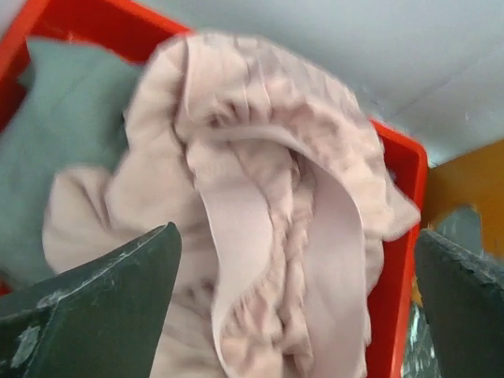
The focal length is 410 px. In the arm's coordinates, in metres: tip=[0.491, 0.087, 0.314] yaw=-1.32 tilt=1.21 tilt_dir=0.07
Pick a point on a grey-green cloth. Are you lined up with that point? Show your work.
Grey-green cloth: at (70, 143)
Spot straight below the gripper: (205, 263)
Offset right in the image ~ -0.095 m
Offset up in the image ~ 0.087 m
Image right, in the arm's axes = (cos(yaw), sin(yaw)) = (cos(-1.32), sin(-1.32)) = (0.248, -0.969)
Image up, in the arm's axes = (-sin(yaw), cos(yaw)) = (0.969, 0.248)
Move = offset right * image right + offset up * image up = -0.095 * (0.248, -0.969) + 0.087 * (0.969, 0.248) = (0.061, 0.114) m
New position = tip + move = (0.491, 0.087) + (0.061, 0.114) = (0.552, 0.201) m
Distance to move = sqrt(0.061**2 + 0.114**2) = 0.129 m
Lined up (within 0.02 m)? 0.129 >= 0.02, so no
